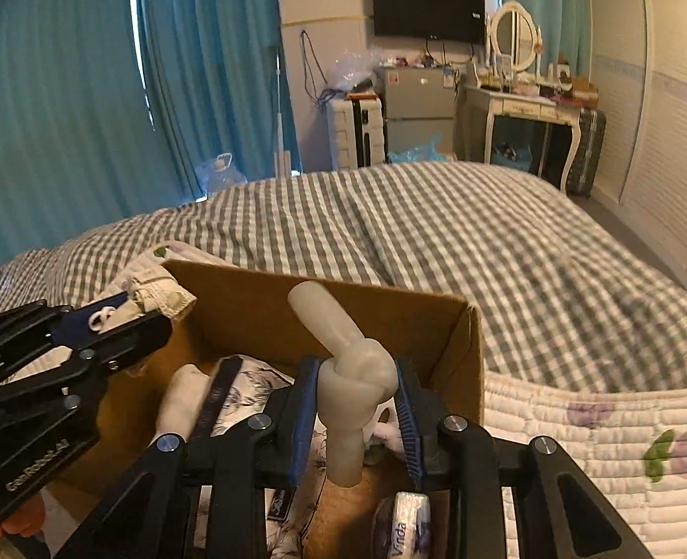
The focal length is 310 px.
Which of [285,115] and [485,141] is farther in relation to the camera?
[285,115]

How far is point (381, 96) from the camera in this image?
1.39 m

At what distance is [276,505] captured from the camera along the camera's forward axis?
0.409 ft

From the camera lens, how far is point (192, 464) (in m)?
0.06

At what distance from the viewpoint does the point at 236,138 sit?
180.0 centimetres

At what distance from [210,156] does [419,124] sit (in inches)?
54.51

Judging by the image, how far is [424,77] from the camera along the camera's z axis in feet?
4.33

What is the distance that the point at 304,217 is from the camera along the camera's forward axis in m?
0.40

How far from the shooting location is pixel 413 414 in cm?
8.3

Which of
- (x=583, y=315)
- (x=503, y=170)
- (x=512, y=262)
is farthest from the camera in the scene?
(x=503, y=170)

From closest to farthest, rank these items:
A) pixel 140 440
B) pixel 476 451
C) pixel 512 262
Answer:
pixel 476 451
pixel 140 440
pixel 512 262

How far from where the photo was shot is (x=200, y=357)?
9.68 inches

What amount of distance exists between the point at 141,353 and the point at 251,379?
0.06 meters

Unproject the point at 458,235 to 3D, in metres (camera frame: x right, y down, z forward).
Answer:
(0.137, -0.053, 0.345)

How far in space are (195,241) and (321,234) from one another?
16.9cm

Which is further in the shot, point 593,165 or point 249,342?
point 593,165

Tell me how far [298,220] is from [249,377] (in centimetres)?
26.9

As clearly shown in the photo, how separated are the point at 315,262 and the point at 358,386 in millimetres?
240

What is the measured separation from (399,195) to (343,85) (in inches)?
51.79

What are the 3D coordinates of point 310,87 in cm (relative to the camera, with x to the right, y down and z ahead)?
(-21.2, -118.8, 162.1)

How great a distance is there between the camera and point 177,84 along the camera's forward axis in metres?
1.47

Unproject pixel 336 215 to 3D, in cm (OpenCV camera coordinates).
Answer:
(-0.9, -8.6, 40.7)

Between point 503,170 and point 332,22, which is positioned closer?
point 503,170
